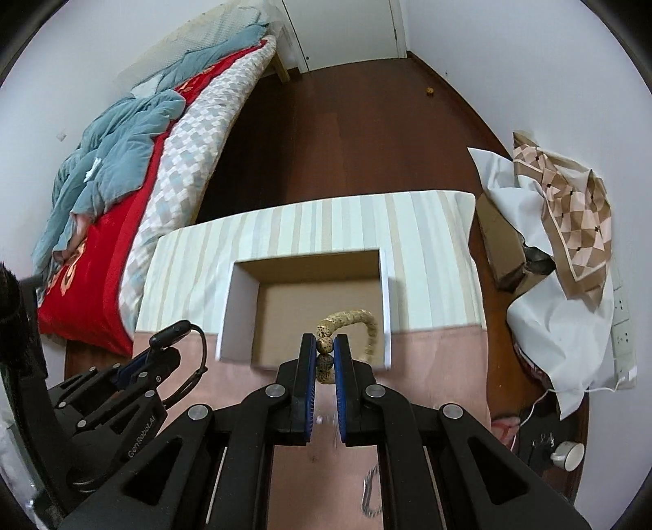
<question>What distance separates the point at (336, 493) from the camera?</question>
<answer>0.22 m</answer>
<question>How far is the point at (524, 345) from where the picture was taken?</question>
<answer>0.49 m</answer>
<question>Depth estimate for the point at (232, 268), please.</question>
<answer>0.29 m</answer>
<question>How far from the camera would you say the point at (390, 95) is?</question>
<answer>1.21 m</answer>
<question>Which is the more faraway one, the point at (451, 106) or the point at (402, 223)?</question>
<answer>the point at (451, 106)</answer>
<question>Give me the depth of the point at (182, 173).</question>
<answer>0.53 m</answer>
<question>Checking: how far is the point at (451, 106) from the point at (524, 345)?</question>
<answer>1.32 m</answer>
